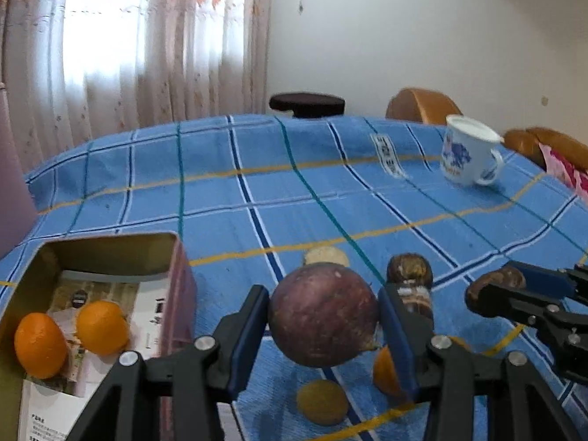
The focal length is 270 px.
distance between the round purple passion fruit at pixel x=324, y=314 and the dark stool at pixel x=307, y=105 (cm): 200.6
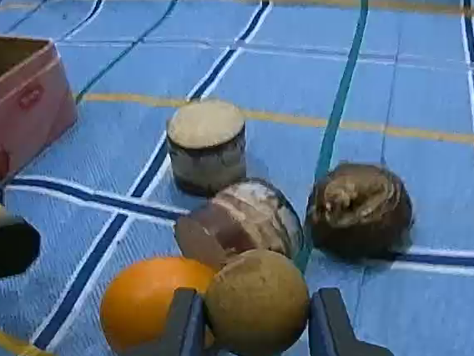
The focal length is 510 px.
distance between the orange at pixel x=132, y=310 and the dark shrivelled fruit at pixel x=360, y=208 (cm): 8.5
